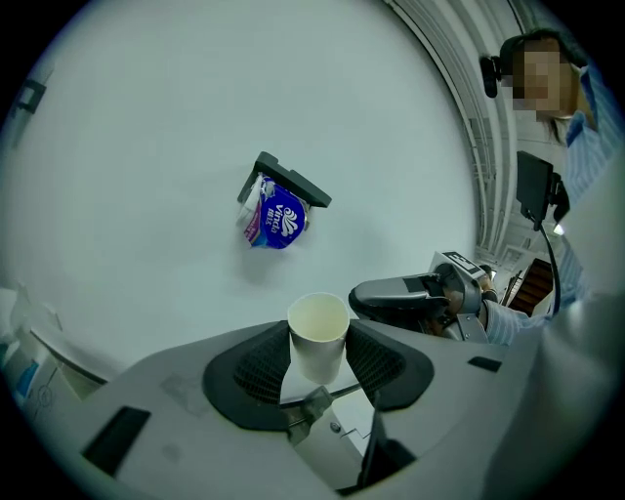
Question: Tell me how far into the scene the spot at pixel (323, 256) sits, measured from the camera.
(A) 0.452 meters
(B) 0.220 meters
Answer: (A)

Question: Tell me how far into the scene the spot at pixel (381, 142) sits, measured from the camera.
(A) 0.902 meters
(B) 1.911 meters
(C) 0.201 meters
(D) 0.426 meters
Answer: (D)

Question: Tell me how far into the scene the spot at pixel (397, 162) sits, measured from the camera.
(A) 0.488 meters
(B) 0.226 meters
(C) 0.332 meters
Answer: (A)

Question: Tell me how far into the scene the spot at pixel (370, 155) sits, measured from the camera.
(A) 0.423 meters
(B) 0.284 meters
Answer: (A)

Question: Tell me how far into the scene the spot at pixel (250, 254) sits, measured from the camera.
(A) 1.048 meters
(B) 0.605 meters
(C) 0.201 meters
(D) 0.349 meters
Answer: (D)

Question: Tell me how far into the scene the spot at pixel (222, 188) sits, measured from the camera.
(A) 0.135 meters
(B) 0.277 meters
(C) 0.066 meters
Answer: (B)

